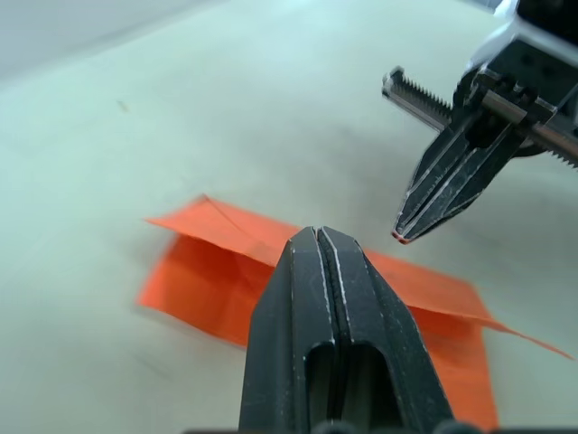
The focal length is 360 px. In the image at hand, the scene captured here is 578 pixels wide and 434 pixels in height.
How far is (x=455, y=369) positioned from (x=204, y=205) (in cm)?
13.6

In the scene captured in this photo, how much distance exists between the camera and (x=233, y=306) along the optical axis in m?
0.15

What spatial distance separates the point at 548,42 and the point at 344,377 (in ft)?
0.59

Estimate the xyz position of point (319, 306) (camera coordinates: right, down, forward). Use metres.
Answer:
(0.005, 0.016, 0.063)

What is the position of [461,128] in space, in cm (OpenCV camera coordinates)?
(7.6, -3.9, 15.6)

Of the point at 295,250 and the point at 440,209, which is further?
the point at 440,209

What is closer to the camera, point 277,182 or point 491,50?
point 491,50

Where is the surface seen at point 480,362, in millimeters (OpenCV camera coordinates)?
(82, 63, 152)

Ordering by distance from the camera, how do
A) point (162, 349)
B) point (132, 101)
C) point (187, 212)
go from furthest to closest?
point (132, 101)
point (187, 212)
point (162, 349)

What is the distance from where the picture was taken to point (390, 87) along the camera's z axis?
0.19 meters

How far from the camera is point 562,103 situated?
0.14 meters

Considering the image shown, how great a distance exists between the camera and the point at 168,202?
0.18m

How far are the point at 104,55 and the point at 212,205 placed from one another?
17.6 centimetres

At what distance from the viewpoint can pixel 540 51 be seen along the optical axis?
0.15 metres

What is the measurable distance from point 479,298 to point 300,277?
5.57 inches

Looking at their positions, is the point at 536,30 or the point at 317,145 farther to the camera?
the point at 317,145

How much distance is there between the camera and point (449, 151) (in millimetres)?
154

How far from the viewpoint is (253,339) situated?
6.3 cm

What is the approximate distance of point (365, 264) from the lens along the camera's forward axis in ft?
0.24

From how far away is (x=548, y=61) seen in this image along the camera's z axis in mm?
152

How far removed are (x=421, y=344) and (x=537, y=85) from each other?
14.0 cm

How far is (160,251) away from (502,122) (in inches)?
6.39

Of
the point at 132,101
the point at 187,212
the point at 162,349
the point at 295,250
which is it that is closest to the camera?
the point at 295,250
